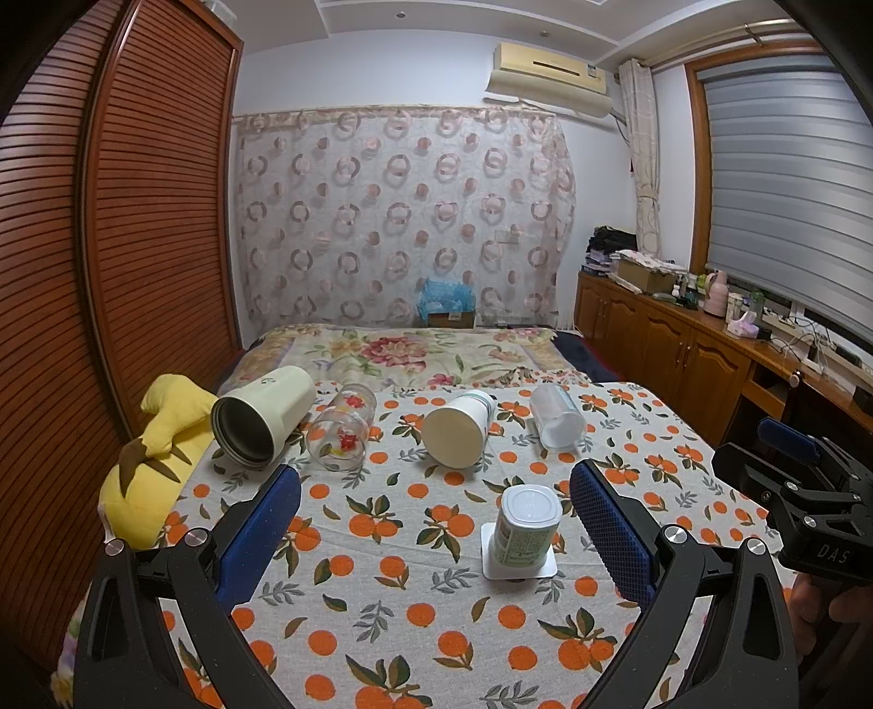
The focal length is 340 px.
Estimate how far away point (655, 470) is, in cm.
33.2
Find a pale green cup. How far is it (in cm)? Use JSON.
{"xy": [526, 523], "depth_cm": 21.3}
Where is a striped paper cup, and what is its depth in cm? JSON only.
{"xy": [458, 428], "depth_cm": 33.7}
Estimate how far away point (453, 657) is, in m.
0.167
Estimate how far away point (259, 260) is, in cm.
197.9
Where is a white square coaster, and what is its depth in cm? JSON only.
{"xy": [496, 571], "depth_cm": 23.4}
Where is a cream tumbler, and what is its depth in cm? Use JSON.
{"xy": [262, 420], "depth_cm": 30.0}
